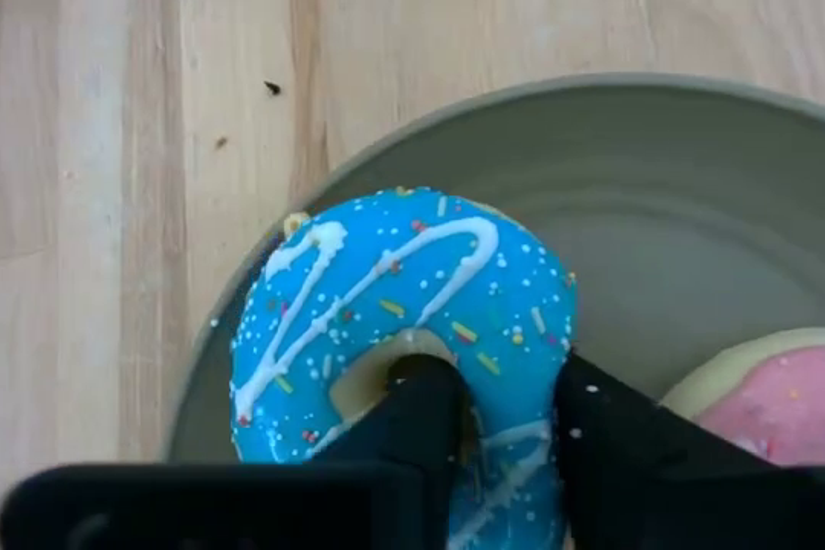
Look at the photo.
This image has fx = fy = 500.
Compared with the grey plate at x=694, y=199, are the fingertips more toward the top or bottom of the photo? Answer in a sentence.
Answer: The fingertips are nearer the bottom of the photo than the grey plate at x=694, y=199.
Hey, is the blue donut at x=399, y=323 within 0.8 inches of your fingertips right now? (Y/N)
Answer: N
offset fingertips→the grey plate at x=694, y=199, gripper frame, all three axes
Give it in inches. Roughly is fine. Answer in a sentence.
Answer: Move 2 inches right, 1 inch up and 1 inch forward.
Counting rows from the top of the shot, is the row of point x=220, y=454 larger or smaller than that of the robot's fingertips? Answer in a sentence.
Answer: The row number is larger for point x=220, y=454.
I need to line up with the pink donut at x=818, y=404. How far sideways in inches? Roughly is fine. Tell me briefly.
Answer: Looks like 2 inches right.
